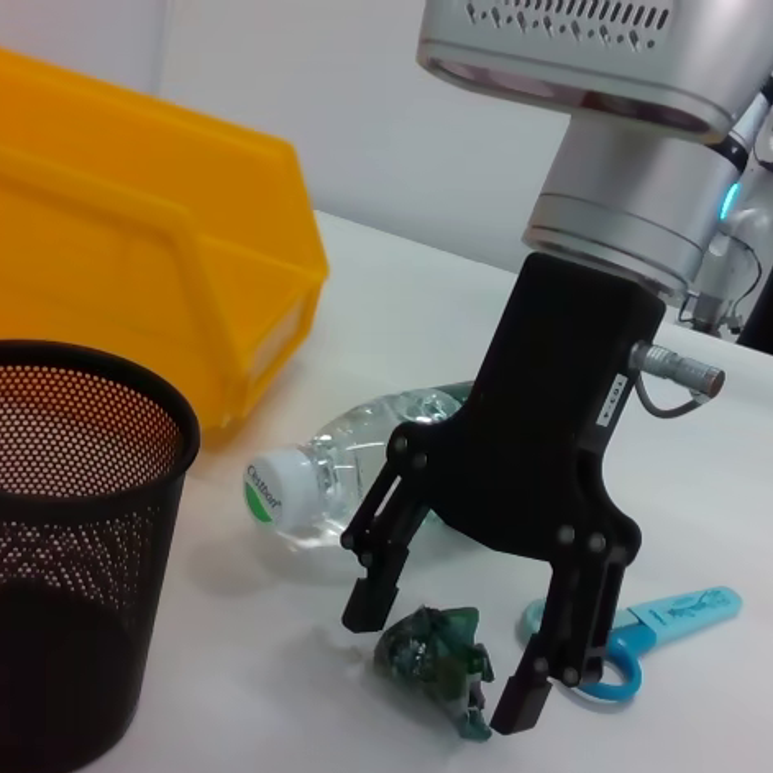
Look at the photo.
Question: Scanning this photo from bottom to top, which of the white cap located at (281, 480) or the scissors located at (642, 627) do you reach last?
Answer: the white cap

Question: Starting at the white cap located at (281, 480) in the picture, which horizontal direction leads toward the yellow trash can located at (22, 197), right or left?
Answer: left

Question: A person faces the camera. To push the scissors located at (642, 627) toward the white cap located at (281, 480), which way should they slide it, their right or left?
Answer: right

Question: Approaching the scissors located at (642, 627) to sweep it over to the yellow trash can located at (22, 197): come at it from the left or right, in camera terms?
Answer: right

